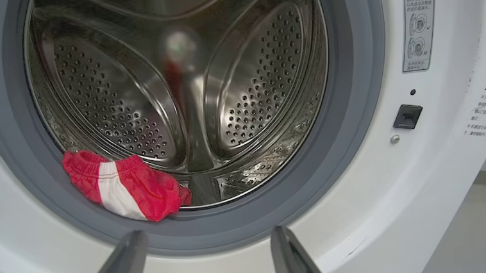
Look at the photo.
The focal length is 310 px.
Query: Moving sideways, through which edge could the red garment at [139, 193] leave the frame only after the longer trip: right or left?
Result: right
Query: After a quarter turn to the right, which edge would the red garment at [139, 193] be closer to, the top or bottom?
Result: top
